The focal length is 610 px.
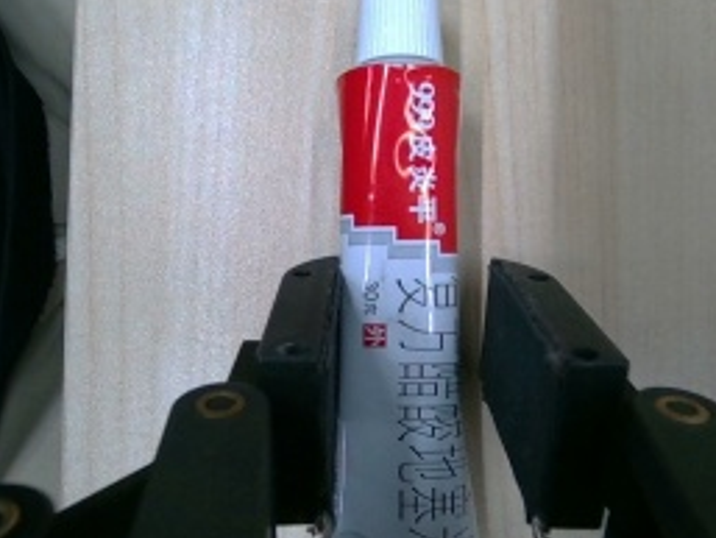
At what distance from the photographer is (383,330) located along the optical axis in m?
0.097

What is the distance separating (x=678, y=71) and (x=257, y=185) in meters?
0.082

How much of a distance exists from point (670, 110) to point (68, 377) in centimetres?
12.6

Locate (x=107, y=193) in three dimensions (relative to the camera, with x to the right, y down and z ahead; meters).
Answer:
(-0.050, -0.015, 0.119)

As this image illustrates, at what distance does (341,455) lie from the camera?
93 millimetres

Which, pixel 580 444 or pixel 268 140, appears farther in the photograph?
pixel 268 140

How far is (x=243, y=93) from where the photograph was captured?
0.388 ft

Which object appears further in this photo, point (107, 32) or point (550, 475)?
point (107, 32)

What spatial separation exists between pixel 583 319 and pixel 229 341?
0.068m

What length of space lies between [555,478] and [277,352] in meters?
0.036

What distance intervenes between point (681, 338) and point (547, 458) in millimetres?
55

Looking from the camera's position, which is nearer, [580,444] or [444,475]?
[580,444]

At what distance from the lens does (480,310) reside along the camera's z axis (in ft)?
0.368

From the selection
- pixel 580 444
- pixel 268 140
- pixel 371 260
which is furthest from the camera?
pixel 268 140

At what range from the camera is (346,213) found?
98mm

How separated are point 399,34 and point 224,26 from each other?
40mm

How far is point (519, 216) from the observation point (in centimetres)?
11.4

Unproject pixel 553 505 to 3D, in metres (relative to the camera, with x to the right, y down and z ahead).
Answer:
(0.023, 0.028, 0.073)

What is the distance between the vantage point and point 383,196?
9.6cm

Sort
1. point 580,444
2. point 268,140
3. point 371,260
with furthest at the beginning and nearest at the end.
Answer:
point 268,140, point 371,260, point 580,444

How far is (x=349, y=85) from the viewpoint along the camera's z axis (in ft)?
0.328

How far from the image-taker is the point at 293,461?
0.236 ft

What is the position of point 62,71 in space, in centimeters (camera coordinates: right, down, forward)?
(-10.4, -7.0, 21.1)
